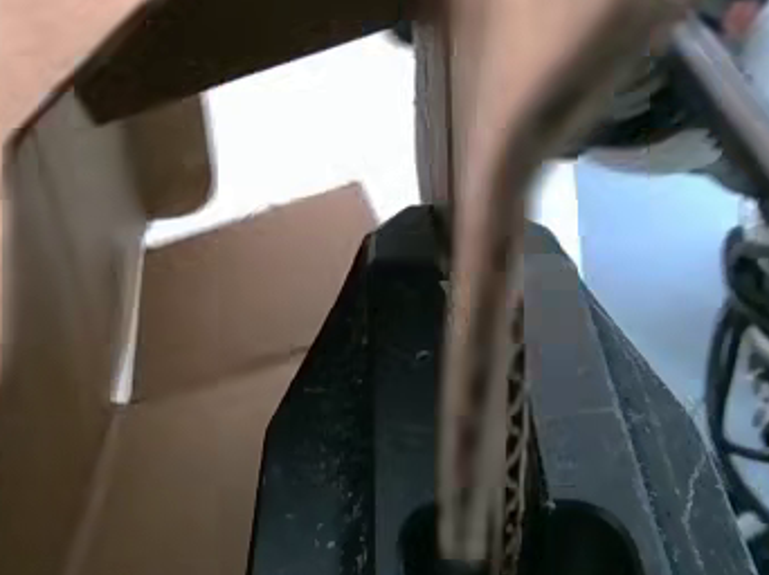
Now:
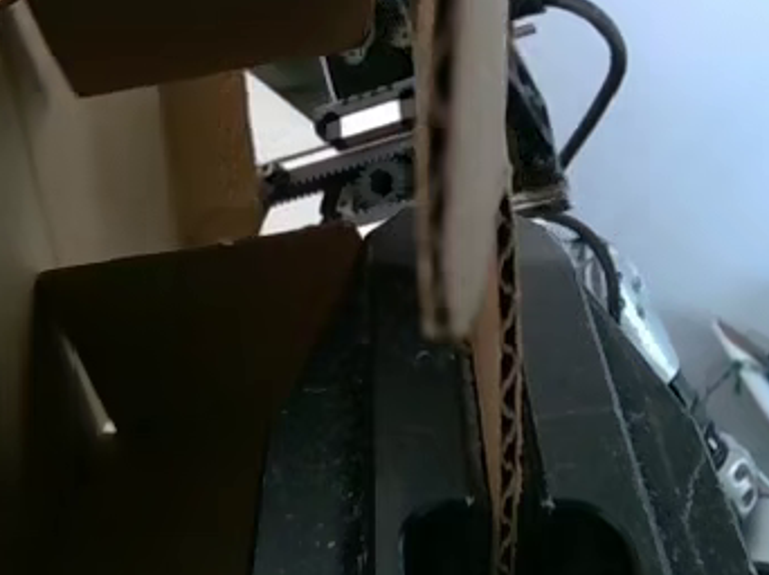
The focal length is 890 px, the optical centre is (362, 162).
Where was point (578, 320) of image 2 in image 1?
on the gripper
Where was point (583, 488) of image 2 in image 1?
on the gripper
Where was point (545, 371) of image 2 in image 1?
on the gripper
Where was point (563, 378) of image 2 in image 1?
on the gripper
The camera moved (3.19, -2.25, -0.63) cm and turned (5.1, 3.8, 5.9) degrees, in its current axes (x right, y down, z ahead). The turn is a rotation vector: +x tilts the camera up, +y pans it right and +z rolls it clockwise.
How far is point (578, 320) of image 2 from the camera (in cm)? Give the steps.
Match in image 1: it moves with the camera, so can't triangulate
Depth by eye ≈ 7.2 cm
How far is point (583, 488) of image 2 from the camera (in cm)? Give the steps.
Match in image 1: it moves with the camera, so can't triangulate
Depth by eye ≈ 6.0 cm
